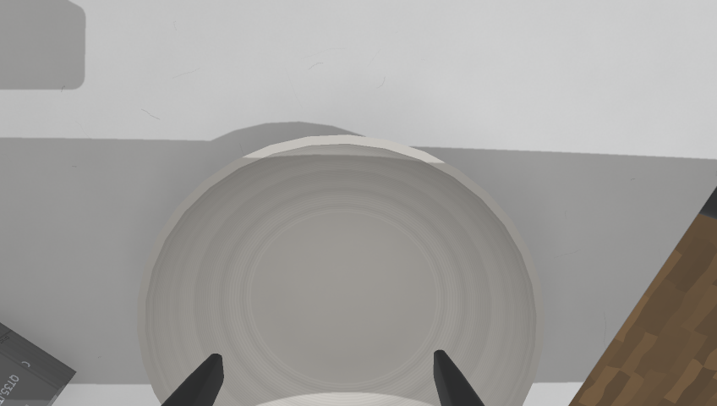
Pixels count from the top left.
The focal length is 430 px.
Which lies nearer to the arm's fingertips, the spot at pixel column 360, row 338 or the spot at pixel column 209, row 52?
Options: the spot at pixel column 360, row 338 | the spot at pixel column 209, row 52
the spot at pixel column 360, row 338
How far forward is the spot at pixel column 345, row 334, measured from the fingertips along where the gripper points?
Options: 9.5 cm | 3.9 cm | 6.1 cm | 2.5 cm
6.1 cm
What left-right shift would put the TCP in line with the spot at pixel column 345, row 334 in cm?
0.3 cm right
